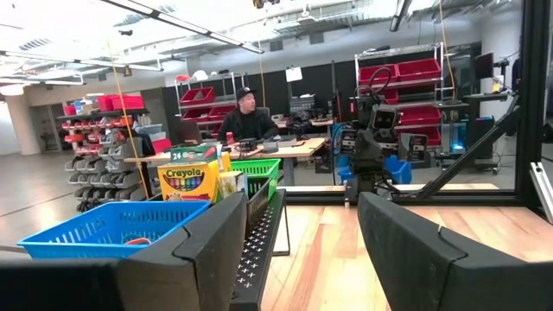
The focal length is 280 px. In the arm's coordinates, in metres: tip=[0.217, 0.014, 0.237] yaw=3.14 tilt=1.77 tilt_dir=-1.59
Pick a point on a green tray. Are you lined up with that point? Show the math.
Green tray: pixel (256, 168)
Going straight down, the gripper lands: below the image
Error right in the image ≈ -0.063 m
Error up in the image ≈ 0.440 m
Image right, in the arm's axes = (cos(yaw), sin(yaw)) = (cos(3.14), sin(3.14)) = (-1.000, 0.002)
Image up, in the arm's axes = (-sin(yaw), cos(yaw)) = (-0.002, -1.000)
Move = error right × image right + error up × image up = -0.063 × (-1.000, 0.002) + 0.440 × (-0.002, -1.000) = (0.062, -0.440) m
New position = tip + move = (0.217, 0.014) + (0.062, -0.440) = (0.279, -0.426) m
Distance to move = √(0.062² + (-0.440)²) = 0.444 m
Lined up (within 0.02 m)? 0.444 ≥ 0.02, so no
